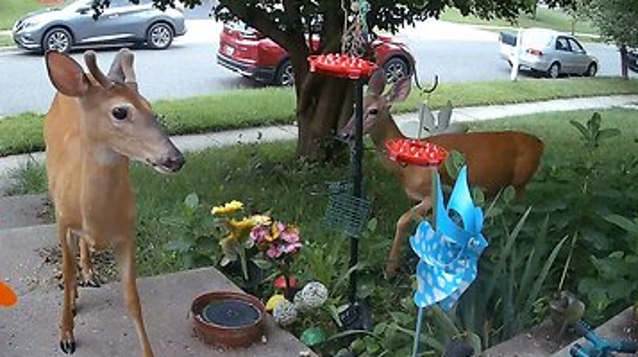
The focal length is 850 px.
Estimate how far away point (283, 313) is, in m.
3.506
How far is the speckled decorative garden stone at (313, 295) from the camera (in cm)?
355.5
